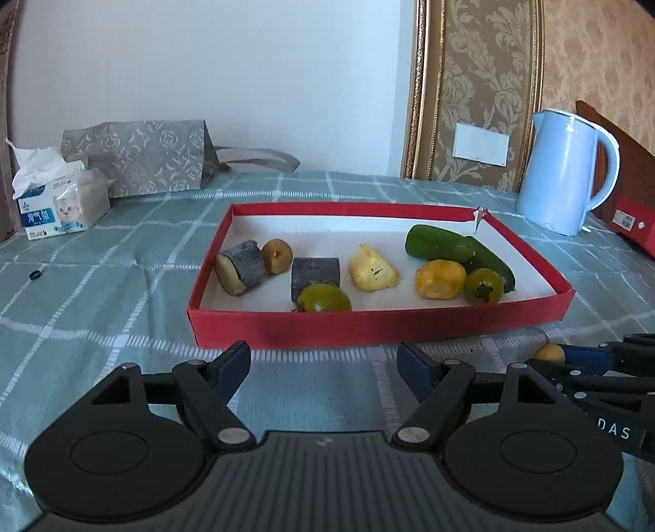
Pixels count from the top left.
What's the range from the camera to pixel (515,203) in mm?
571
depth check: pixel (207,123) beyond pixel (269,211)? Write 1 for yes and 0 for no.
1
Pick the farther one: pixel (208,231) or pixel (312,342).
pixel (208,231)
